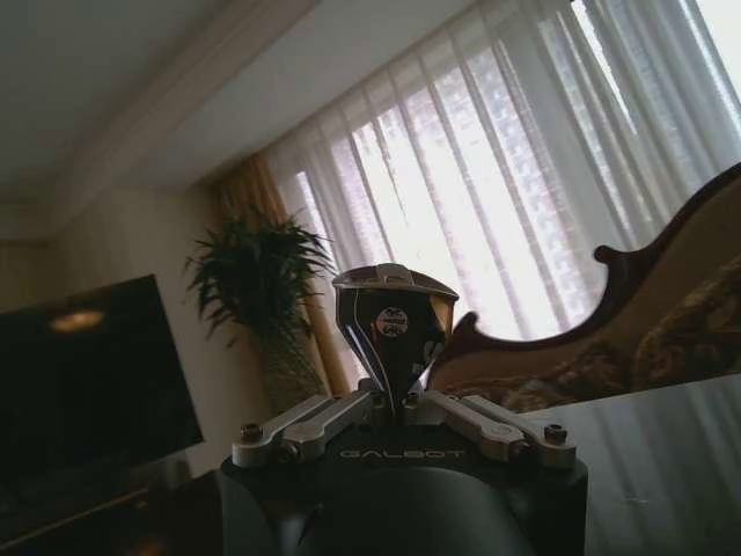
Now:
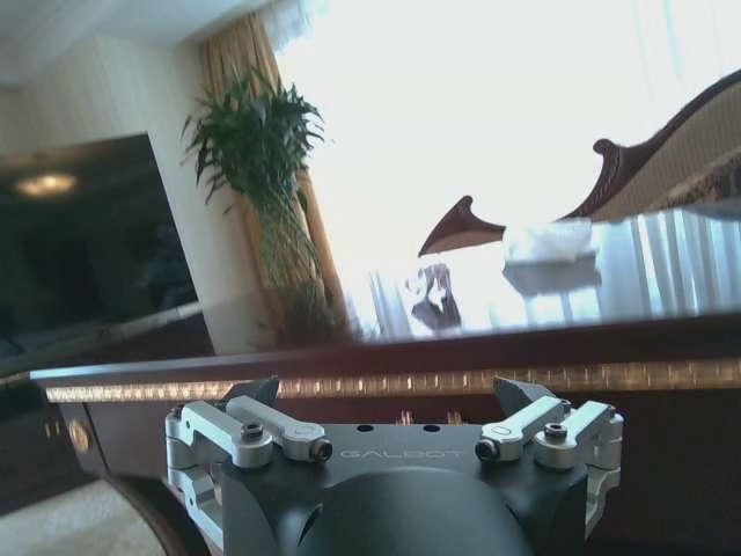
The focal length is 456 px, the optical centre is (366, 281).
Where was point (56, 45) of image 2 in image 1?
[79, 203]
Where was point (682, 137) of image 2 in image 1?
[686, 240]
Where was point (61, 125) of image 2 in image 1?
[81, 271]
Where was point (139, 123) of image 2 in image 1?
[150, 264]
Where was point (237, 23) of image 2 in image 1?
[243, 165]
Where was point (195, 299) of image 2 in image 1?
[201, 439]
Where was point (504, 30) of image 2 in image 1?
[490, 148]
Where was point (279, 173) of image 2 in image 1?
[279, 304]
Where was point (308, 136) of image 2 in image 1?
[308, 263]
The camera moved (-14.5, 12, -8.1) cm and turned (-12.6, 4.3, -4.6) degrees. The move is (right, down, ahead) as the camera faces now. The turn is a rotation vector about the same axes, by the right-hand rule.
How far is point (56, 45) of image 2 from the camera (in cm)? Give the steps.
Match in image 1: (79, 203)
Lens distortion: small
Corrected for the turn = (79, 203) rotated by (12.6, -4.3, 4.6) degrees = (17, 58)
Shift in x = 17 - 56 = -39 px
Pixels from centre = 17 - 366 = -349 px
Depth = (focal length × move right - pixels from centre × move ahead) / shift = (456 × (-14.5) - (-349) × (-8.1)) / (-39) = (-6612 - 2826.9) / (-39) = -9438.9 / (-39) = 242.0 cm
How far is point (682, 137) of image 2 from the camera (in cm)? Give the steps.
Match in image 1: (686, 240)
Lens distortion: small
Corrected for the turn = (686, 240) rotated by (12.6, -4.3, 4.6) degrees = (654, 165)
Shift in x = 654 - 682 = -28 px
Pixels from centre = 654 - 366 = 288 px
Depth = (focal length × move right - pixels from centre × move ahead) / shift = (456 × (-14.5) - 288 × (-8.1)) / (-28) = (-6612 - (-2332.8)) / (-28) = -4279.2 / (-28) = 152.8 cm
